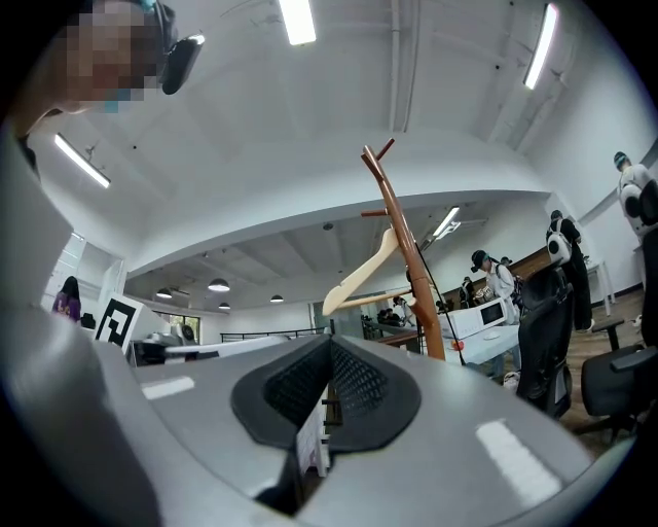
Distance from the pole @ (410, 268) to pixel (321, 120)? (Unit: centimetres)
237.0 cm
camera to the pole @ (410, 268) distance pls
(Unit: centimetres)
30.9 cm
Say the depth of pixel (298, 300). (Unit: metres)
5.975 m
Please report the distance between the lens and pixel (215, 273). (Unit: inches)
199.3 in
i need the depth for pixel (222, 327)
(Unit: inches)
236.2 in
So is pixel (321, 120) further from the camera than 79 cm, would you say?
yes
